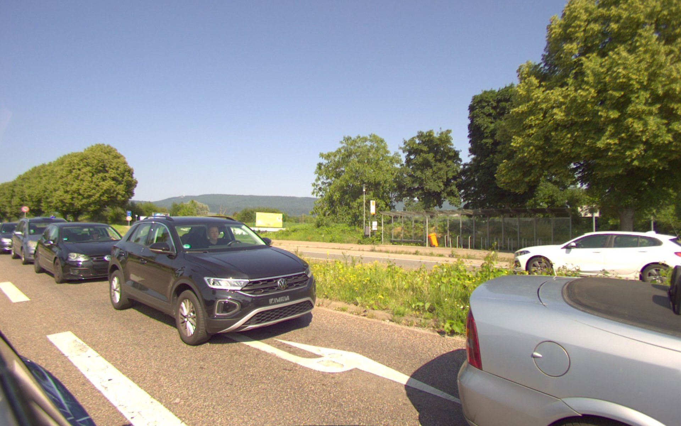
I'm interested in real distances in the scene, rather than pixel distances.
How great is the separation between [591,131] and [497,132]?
1178 centimetres

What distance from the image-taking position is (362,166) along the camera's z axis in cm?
3262

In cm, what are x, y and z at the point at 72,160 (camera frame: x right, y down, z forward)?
(-5034, -963, 6788)

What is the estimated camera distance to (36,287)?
318 inches

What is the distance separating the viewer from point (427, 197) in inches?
1285

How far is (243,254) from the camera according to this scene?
438cm

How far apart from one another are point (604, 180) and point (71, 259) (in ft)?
75.3

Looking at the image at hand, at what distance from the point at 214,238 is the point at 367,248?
65.7 ft

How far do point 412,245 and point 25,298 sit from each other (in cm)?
2362

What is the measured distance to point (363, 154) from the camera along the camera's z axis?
34.7m

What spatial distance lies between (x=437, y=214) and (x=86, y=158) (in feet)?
230

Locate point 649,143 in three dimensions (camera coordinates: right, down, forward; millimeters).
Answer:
(13540, -2856, 15235)

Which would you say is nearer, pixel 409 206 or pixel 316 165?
pixel 409 206

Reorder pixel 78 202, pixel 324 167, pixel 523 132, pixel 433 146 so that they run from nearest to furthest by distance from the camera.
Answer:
pixel 523 132, pixel 433 146, pixel 324 167, pixel 78 202

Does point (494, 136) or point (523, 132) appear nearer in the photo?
point (523, 132)

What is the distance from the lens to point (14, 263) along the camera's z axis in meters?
12.8

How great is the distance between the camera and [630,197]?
1809 centimetres

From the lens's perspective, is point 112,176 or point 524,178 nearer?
point 524,178

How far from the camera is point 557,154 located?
59.3 ft

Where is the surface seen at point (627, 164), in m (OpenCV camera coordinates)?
(12.89, -2.02, 15.62)

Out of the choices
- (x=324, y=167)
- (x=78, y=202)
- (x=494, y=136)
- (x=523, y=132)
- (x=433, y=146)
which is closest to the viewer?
(x=523, y=132)

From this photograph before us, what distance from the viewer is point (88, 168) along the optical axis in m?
68.2

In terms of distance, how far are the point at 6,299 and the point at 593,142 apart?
66.1 ft
